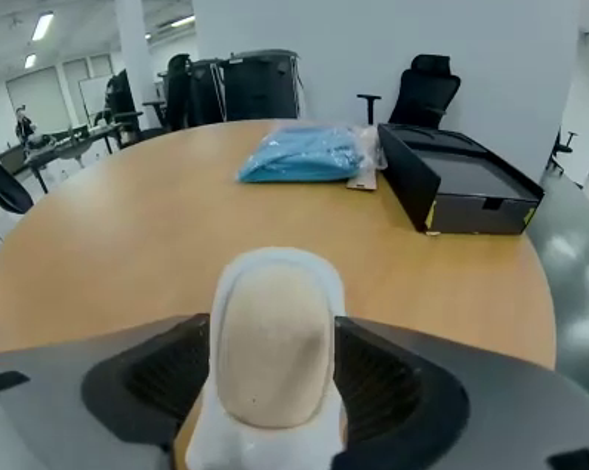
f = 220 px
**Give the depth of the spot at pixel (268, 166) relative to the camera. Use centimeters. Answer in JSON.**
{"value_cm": 34.5}

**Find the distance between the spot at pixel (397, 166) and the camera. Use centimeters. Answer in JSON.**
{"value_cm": 32.5}

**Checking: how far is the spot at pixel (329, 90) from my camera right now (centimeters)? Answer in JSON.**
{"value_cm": 180.5}

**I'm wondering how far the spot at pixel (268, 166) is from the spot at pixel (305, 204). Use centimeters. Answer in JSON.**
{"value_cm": 9.2}

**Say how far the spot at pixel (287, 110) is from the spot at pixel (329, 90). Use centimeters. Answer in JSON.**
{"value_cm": 56.2}

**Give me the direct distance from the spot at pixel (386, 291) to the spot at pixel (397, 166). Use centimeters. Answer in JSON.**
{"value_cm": 21.2}

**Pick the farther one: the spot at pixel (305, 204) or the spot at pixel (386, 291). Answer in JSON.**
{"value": "spot at pixel (305, 204)"}

